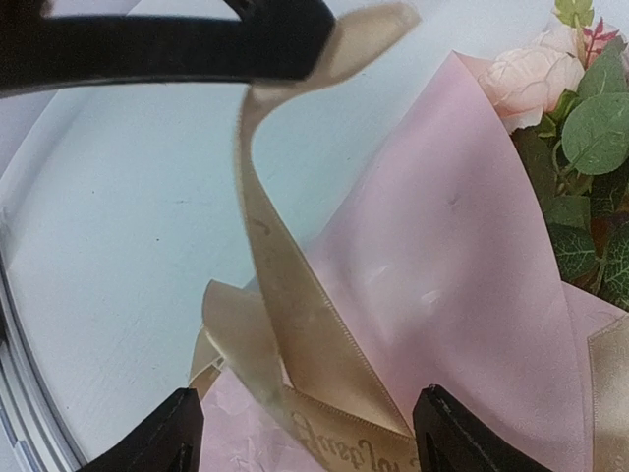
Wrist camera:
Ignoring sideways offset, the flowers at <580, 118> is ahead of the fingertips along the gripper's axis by 5.7 centimetres.
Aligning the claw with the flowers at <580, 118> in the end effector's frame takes 11.6 centimetres right and 8.6 centimetres up.
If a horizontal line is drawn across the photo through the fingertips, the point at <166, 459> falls below it.
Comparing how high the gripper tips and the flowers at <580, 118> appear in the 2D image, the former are lower.
